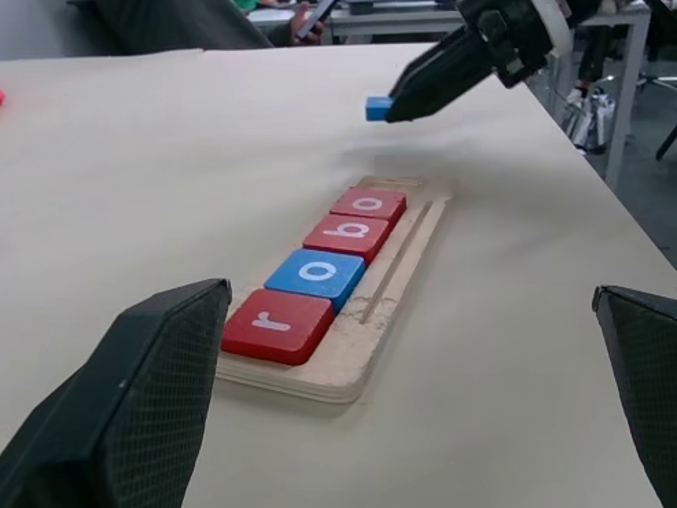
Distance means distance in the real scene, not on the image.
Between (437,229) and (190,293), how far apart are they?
197mm

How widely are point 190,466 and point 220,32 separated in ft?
3.49

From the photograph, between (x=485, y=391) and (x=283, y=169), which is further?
(x=283, y=169)

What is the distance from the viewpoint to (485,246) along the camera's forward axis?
0.847ft

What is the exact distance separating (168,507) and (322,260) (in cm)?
15.1

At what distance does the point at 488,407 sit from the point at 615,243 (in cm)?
13.0

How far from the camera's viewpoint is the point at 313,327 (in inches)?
7.11

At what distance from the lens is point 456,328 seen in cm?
20.4

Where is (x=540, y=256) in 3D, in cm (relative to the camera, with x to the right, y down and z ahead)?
(9.3, 0.1, 24.5)

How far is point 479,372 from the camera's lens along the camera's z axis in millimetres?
180

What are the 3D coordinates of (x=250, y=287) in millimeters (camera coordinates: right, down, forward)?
(-37, 14, 234)

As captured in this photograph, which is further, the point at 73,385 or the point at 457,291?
the point at 457,291

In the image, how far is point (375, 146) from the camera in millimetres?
381

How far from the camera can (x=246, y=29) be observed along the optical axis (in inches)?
41.71

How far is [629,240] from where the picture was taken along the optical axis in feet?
0.81

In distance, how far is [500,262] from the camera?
0.795 ft

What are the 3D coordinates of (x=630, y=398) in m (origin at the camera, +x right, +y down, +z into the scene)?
(0.049, 0.024, 0.086)

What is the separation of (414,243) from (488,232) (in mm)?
49

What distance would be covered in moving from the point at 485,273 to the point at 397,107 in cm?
15.4

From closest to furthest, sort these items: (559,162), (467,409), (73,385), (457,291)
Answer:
(73,385)
(467,409)
(457,291)
(559,162)

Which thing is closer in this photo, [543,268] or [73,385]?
[73,385]

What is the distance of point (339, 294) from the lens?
19.7 centimetres

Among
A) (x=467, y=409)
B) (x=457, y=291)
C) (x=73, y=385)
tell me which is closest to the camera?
(x=73, y=385)
